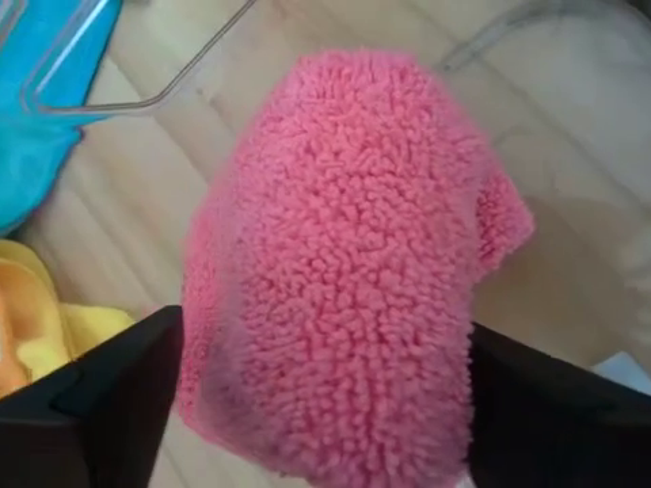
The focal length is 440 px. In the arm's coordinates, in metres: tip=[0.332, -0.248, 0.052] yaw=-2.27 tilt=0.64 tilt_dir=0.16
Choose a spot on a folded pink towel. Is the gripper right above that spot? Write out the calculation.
Folded pink towel: at (343, 258)
Going straight down, the gripper lands at: (307, 320)
Gap right in the image ≈ 0.019 m
Gap up in the image ≈ 0.015 m
Image right, in the arm's axes = (cos(yaw), sin(yaw)) = (cos(-2.27), sin(-2.27)) = (-0.644, -0.765)
Image up, in the arm's axes = (-sin(yaw), cos(yaw)) = (0.765, -0.644)
Move = gap right × image right + gap up × image up = 0.019 × (-0.644, -0.765) + 0.015 × (0.765, -0.644) = (-0.001, -0.024) m
Goal = tip + move = (0.332, -0.248) + (-0.001, -0.024) = (0.331, -0.272) m
Distance to move = √((-0.001)² + (-0.024)²) = 0.024 m
Lined up (within 0.02 m)? 0.024 ≥ 0.02, so no
